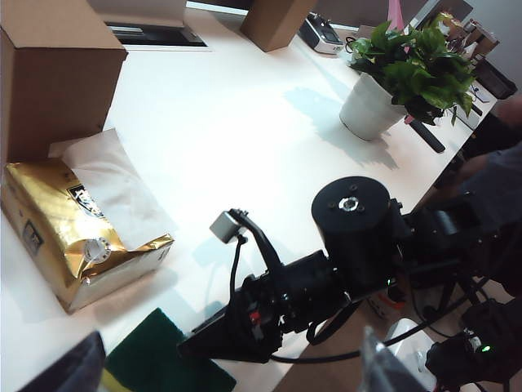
<question>Along the approach direction, how far must the gripper still advance to reach the tissue pack?
(A) 357 millimetres (B) 191 millimetres</question>
<answer>(B)</answer>
<question>Which way and how far, horizontally and vertically, to line the fingers up with the brown cardboard box seen at x=62, y=57?
(A) 154 millimetres to the right, 34 millimetres up (B) 154 millimetres to the left, 34 millimetres up (C) 154 millimetres to the left, 34 millimetres down (D) 154 millimetres to the right, 34 millimetres down</question>
<answer>(B)</answer>
<question>Should the hand be moved left or right to match up with the tissue pack?
(A) right (B) left</question>
<answer>(B)</answer>
